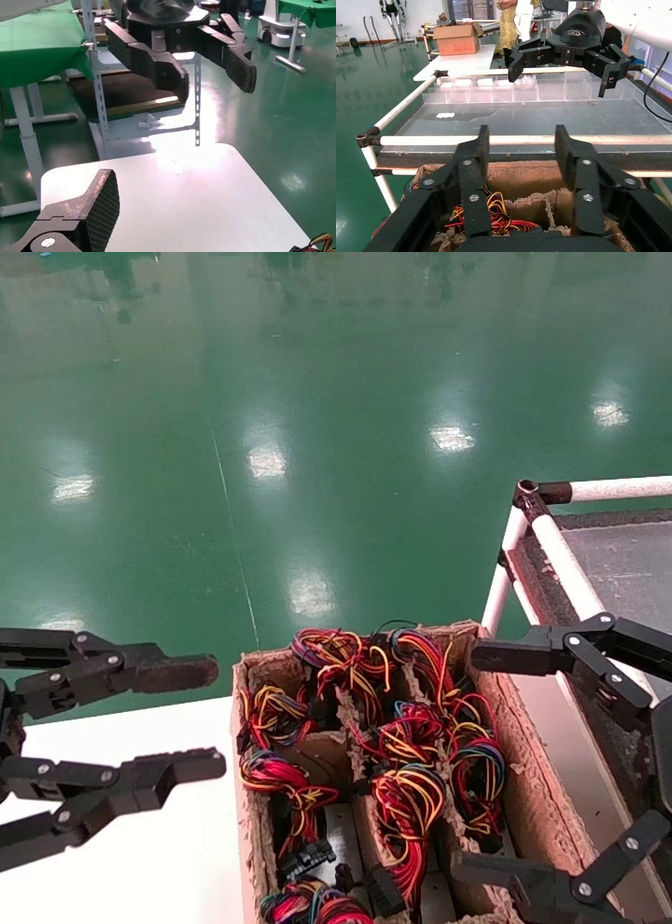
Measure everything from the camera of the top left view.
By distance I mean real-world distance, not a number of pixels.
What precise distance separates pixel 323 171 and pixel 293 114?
78.7 cm

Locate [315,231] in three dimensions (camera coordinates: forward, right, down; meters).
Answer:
(1.705, 0.747, 0.529)

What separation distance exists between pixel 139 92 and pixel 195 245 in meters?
1.309

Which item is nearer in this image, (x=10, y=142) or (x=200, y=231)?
(x=200, y=231)

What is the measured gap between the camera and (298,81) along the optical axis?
3437 millimetres

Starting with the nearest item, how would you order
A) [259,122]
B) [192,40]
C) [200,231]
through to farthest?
[192,40], [200,231], [259,122]

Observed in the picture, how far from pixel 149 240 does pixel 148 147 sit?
1.154 meters

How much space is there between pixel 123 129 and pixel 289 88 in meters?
1.978

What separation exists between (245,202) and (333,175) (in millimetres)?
1430

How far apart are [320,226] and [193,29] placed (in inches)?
66.08

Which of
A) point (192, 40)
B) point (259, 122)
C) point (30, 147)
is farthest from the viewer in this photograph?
point (259, 122)

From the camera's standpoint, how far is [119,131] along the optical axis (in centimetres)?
188.7

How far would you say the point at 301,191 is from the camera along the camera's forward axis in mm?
1981

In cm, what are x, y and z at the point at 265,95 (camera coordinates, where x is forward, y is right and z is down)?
(317.0, 87.6, -26.9)

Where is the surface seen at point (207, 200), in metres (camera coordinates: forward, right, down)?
(0.934, 0.104, 0.197)

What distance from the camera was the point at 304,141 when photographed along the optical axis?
246.4 cm

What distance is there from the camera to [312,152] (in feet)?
7.649

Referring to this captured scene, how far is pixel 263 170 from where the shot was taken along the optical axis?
218.5cm

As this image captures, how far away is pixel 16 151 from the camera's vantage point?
2309 mm

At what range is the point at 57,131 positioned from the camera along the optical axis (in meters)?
2.537

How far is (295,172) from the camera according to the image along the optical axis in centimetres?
214.4

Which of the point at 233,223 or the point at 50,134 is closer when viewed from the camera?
the point at 233,223

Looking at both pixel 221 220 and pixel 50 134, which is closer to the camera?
pixel 221 220
